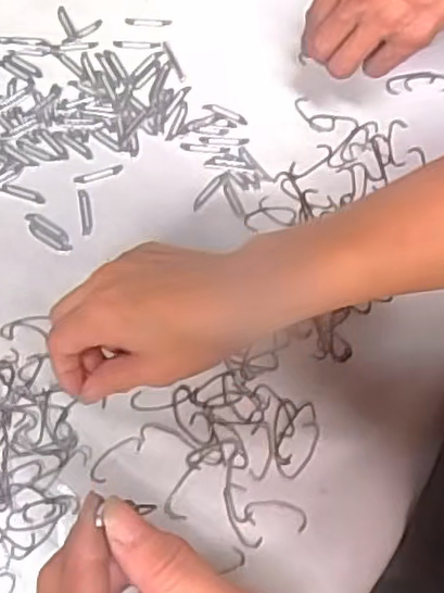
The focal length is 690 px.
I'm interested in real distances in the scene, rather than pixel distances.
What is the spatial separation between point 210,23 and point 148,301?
0.890 feet

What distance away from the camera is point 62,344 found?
35.3 centimetres

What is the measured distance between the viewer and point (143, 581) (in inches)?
8.06

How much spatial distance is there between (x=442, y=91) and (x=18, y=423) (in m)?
0.365

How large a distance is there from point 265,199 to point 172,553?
0.304 m

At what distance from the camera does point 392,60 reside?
1.438ft

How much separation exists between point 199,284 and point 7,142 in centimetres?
22.0

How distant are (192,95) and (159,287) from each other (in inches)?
8.27

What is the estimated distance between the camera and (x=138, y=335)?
0.329 metres

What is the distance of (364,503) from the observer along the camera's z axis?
41.3 cm

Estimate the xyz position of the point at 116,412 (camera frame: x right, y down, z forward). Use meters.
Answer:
(-0.066, 0.072, 0.420)

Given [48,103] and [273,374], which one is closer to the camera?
[273,374]

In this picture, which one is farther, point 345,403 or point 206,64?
point 206,64

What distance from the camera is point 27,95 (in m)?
0.482

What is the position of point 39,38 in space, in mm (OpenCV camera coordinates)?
(-134, -188, 494)

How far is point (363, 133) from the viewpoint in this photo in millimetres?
492

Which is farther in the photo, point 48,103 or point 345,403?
point 48,103

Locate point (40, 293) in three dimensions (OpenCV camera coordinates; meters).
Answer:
(-0.119, -0.001, 0.438)

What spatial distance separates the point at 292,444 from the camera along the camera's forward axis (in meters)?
0.423

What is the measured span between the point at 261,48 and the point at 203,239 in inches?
5.95

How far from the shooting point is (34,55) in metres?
0.490
